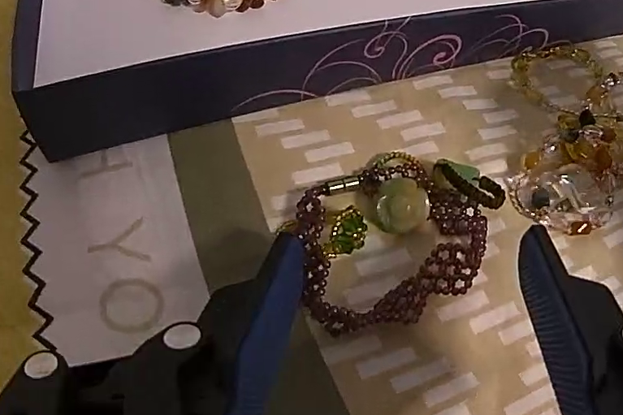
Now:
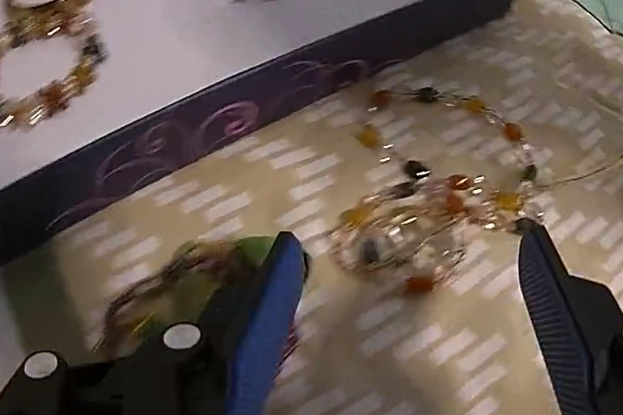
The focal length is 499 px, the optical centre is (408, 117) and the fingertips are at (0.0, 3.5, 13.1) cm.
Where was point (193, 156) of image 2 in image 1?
[395, 75]
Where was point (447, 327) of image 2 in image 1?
[599, 271]
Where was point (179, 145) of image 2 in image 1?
[395, 59]
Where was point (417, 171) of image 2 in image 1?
[581, 139]
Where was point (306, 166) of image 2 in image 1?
[491, 113]
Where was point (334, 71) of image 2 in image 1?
[525, 34]
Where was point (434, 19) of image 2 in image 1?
[603, 17]
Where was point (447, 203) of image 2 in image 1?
[605, 170]
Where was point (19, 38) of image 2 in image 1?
out of view
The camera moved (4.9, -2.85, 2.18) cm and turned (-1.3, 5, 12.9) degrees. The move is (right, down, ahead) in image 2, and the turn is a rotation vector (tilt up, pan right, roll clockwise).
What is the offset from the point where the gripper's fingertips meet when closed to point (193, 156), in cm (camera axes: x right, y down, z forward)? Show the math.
Same point in image 1: (395, 75)
Lens distortion: too large to triangulate
Depth ≈ 15.9 cm
Right of the camera ≈ -7.3 cm
Down from the camera ≈ 1.3 cm
Offset = (right, down, depth) - fingertips = (-7.3, 1.3, 15.9) - (0.0, 3.5, 13.1) = (-7.3, -2.2, 2.8) cm
Is that point where the fingertips would close? no
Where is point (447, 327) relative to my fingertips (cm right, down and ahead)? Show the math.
Same point in image 1: (599, 271)
Lens distortion: too large to triangulate
Depth ≈ 13.9 cm
Right of the camera ≈ 1.2 cm
Down from the camera ≈ 6.3 cm
Offset = (right, down, depth) - fingertips = (1.2, 6.3, 13.9) - (0.0, 3.5, 13.1) = (1.2, 2.8, 0.8) cm
Is that point where the fingertips would close? no
